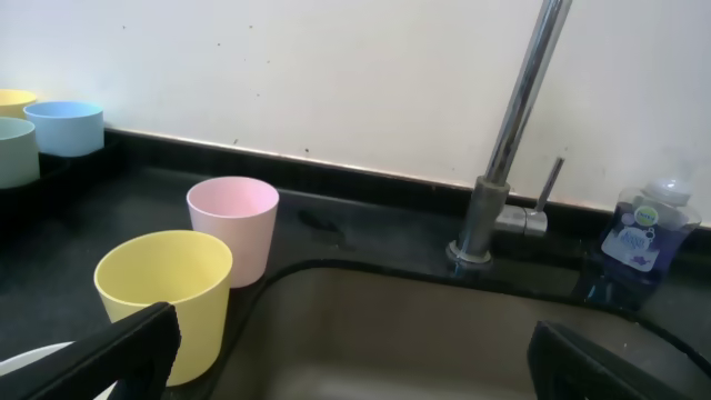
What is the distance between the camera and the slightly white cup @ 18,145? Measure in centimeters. 35.5cm
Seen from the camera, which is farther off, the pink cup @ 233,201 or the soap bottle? the soap bottle
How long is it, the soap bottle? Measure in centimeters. 13.2cm
